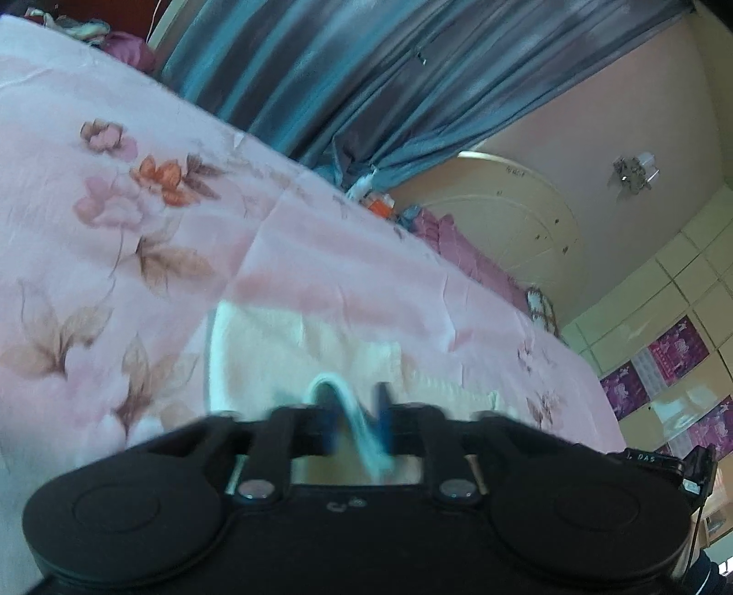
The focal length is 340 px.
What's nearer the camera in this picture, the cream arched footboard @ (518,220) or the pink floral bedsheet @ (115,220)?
That would be the pink floral bedsheet.
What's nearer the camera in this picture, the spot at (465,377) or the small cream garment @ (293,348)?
That would be the small cream garment @ (293,348).
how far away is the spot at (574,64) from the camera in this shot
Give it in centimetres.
The spot at (574,64) sits about 102.3 cm away.
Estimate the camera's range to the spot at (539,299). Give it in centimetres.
Around 208.4 cm.
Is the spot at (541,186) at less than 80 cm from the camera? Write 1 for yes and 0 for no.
0
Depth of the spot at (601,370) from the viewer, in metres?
Roughly 2.205 m from the viewpoint.
